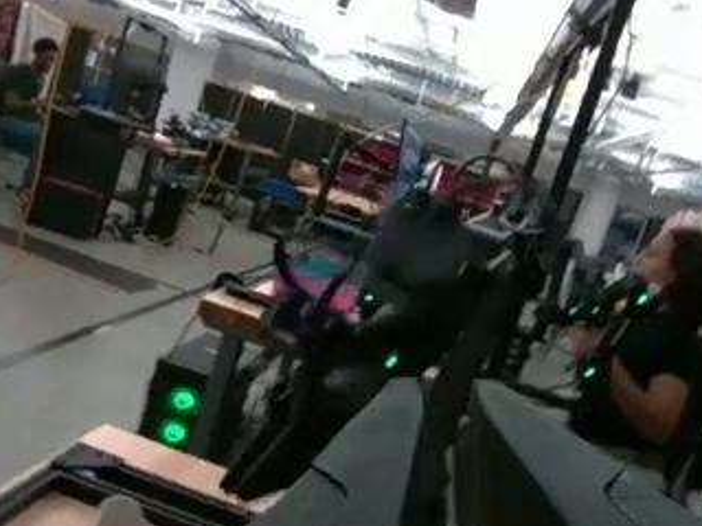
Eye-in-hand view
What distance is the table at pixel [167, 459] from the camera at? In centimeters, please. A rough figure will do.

Looks like 90cm.

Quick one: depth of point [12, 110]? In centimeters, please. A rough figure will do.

Its depth is about 548cm.

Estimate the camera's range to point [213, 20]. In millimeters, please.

About 5523mm from the camera.

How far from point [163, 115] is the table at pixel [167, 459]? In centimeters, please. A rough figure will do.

The distance is about 520cm.

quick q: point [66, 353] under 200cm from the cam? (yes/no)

no

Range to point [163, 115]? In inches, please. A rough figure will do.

About 226in.

